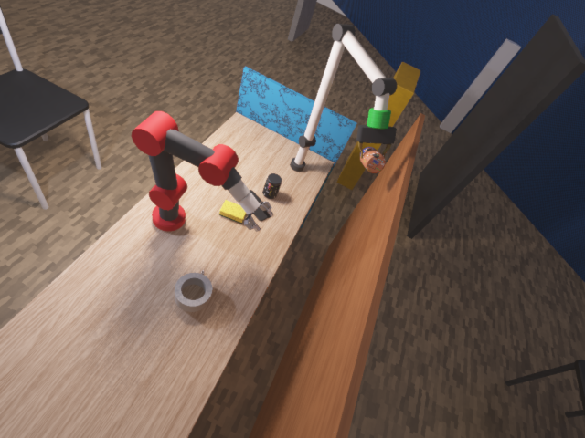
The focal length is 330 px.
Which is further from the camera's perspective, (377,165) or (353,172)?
(353,172)

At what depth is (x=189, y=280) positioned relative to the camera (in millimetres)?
1061

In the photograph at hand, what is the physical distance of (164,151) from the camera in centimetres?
93.4

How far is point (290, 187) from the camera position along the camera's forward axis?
58.72 inches

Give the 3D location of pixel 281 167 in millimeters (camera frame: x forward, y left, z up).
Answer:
(1554, 54, 245)

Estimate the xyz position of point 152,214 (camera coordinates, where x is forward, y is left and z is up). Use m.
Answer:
(1.168, 0.500, 0.015)

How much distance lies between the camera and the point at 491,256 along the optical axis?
253.6 cm

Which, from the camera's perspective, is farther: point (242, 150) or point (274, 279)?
point (274, 279)

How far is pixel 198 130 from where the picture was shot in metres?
2.449

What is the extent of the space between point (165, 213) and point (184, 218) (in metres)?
0.079

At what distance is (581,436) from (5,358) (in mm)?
2710

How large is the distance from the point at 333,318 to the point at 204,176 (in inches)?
23.05

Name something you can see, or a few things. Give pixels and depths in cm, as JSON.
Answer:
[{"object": "jar", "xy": [271, 186], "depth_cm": 134.8}, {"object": "sponge", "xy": [232, 212], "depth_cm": 127.6}]

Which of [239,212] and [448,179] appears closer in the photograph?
[239,212]

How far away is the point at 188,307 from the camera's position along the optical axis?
1.010m

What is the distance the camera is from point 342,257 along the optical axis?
1.426m

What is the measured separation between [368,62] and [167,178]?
29.26 inches

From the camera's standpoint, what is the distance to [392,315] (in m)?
1.967
